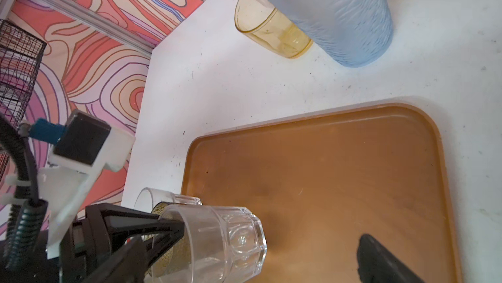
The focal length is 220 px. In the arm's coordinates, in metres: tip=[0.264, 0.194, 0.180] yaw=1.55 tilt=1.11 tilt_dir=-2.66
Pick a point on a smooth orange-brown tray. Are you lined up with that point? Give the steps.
Smooth orange-brown tray: pixel (336, 177)
Going straight down, the gripper lands at: (370, 237)
Gap right in the picture ≈ -0.021 m
Gap up in the picture ≈ 0.054 m
Picture right, in the arm's axes = (cos(yaw), sin(yaw)) = (cos(1.55), sin(1.55)) = (0.021, 1.000)
Picture up, in the arm's axes = (-sin(yaw), cos(yaw)) = (-1.000, 0.021)
Move = gap right · picture right + gap up · picture up = -0.021 · (0.021, 1.000) + 0.054 · (-1.000, 0.021) = (-0.054, -0.020) m
Target = tip + move = (0.264, 0.194) + (-0.054, -0.020) = (0.210, 0.174) m
Distance to move = √((-0.054)² + (-0.020)²) = 0.058 m
Lined up (within 0.02 m)? 0.058 ≥ 0.02, so no
